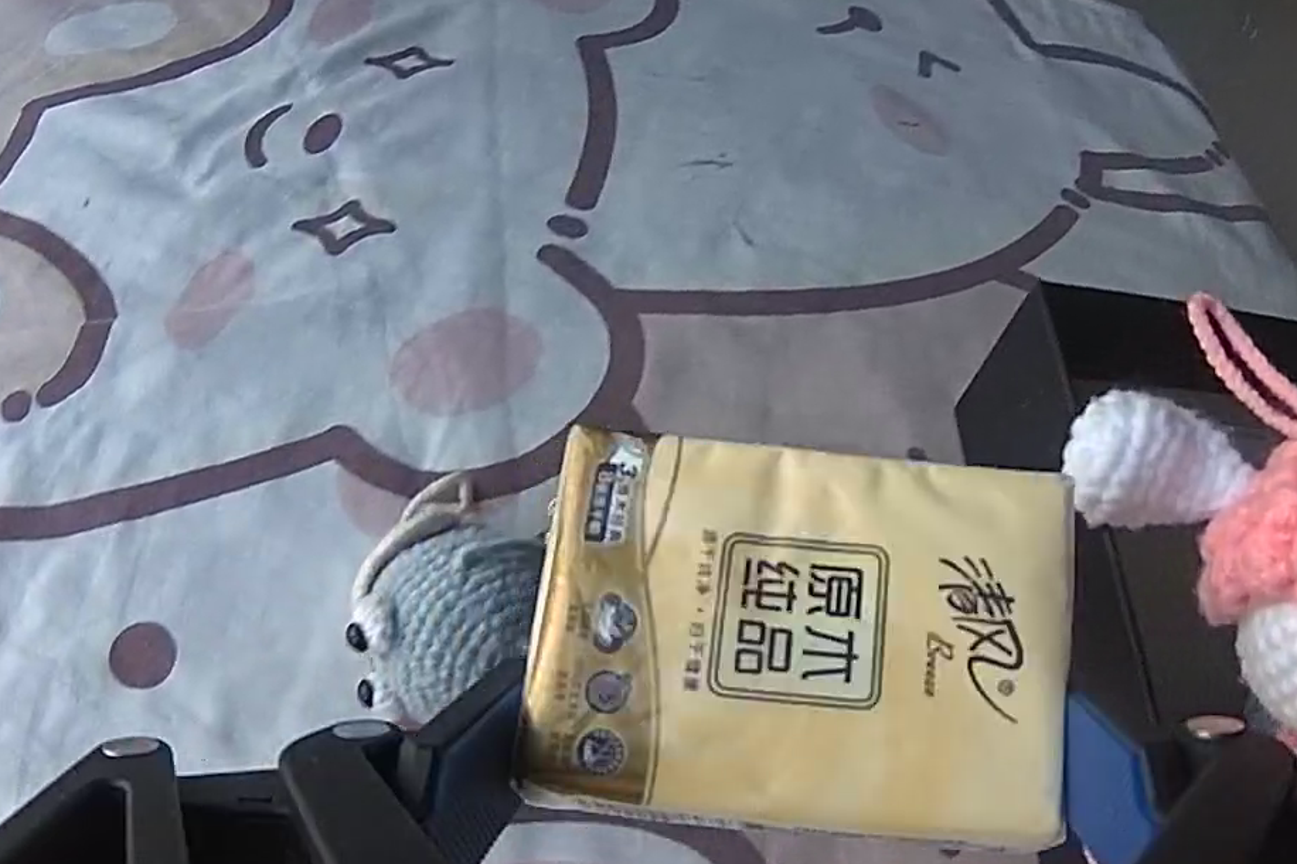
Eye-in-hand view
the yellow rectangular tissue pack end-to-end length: 0.065 m.
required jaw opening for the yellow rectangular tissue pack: 0.046 m.
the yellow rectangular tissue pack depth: 0.123 m.
